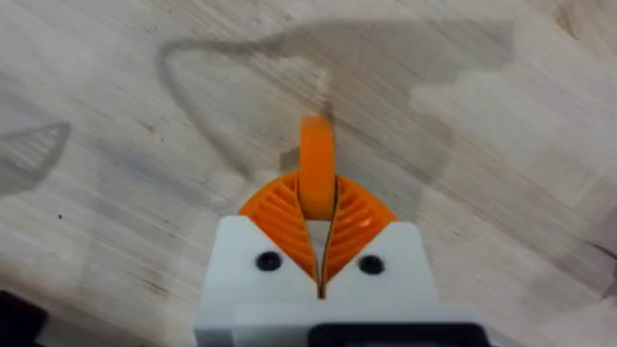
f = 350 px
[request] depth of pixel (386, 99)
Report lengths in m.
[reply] 0.251
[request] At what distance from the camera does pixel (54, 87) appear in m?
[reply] 0.244
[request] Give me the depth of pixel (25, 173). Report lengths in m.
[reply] 0.263
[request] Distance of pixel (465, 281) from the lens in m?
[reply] 0.302
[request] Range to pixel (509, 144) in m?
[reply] 0.263
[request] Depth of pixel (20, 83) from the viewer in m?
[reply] 0.243
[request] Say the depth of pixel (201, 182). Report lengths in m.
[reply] 0.268
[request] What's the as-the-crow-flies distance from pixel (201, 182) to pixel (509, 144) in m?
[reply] 0.233
